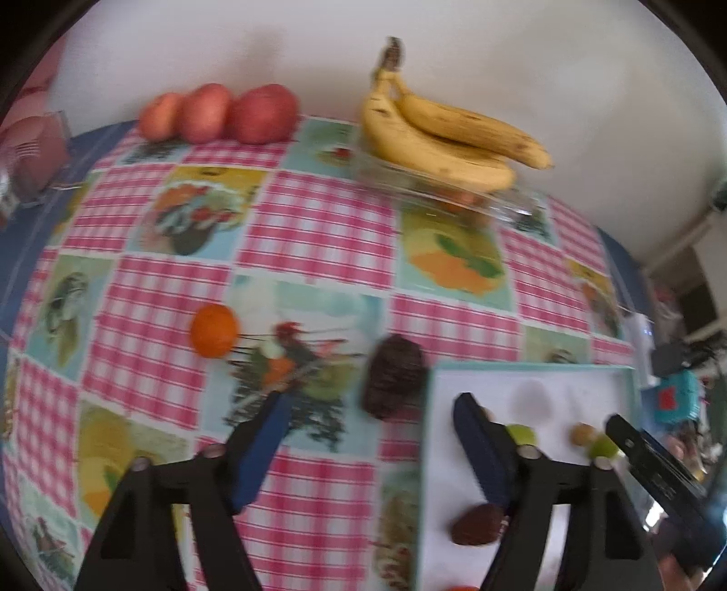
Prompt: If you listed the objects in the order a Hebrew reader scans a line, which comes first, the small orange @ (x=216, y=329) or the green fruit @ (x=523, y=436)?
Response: the green fruit

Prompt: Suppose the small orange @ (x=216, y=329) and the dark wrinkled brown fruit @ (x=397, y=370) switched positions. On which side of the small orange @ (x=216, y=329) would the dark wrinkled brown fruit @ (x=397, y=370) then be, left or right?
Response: left

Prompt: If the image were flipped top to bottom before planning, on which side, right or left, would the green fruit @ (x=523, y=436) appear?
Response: right

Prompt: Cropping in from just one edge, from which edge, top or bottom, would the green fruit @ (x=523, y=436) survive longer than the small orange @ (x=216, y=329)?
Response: top

